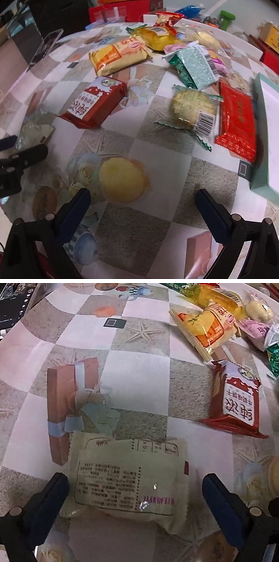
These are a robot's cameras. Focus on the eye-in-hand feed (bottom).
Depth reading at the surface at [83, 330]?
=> Depth: 17.8 centimetres.
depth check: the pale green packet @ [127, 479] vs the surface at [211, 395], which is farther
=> I think the surface at [211, 395].
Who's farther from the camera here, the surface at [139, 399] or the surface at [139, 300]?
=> Farther: the surface at [139, 300]
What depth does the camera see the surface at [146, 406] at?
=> Looks like 14.6 centimetres.
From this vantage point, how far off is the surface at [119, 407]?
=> Maybe 14.4 centimetres.
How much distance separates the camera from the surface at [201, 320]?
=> 15.4 centimetres or so.
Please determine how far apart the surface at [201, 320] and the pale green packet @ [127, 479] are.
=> Looks like 16.7 centimetres.
